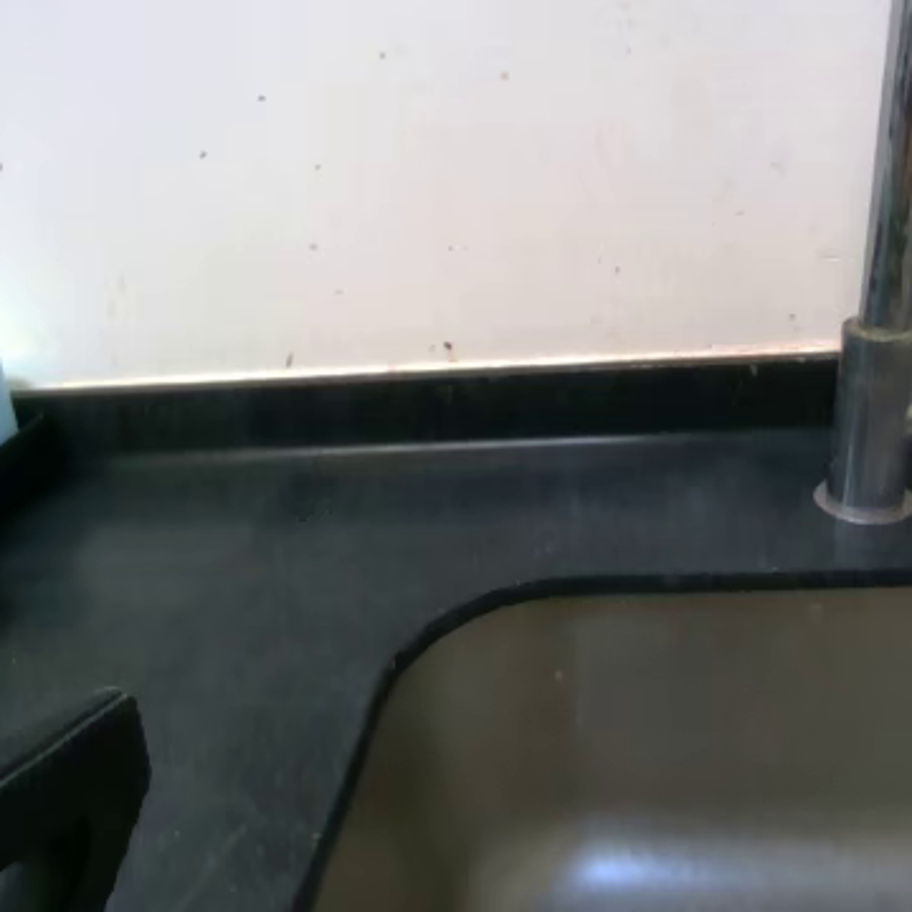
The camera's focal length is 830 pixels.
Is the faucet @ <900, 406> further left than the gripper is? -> no
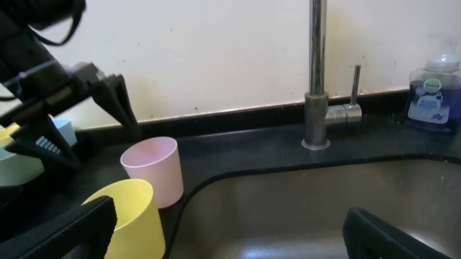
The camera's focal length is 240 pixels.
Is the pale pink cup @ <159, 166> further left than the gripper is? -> yes
